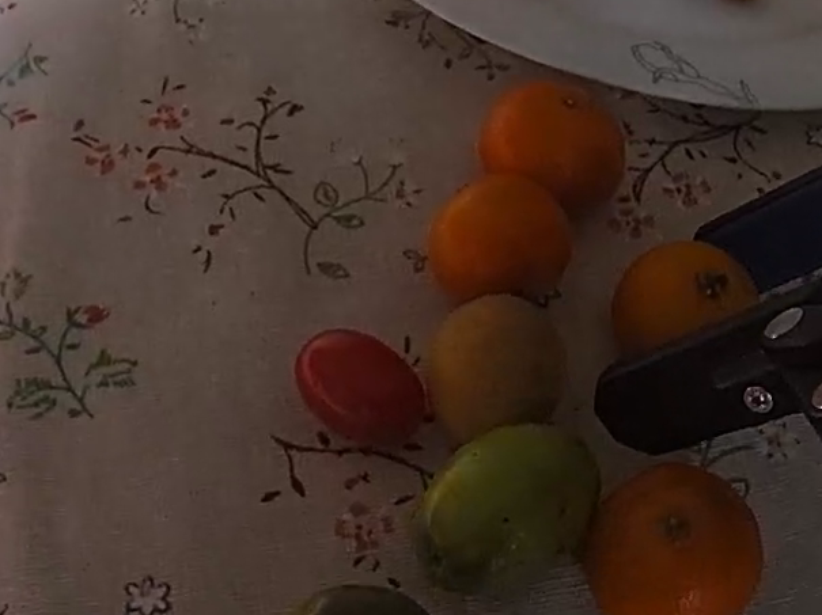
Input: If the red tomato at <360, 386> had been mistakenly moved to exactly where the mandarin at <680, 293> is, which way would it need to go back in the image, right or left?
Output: left
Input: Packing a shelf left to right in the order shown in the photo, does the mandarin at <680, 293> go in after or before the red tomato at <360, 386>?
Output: after
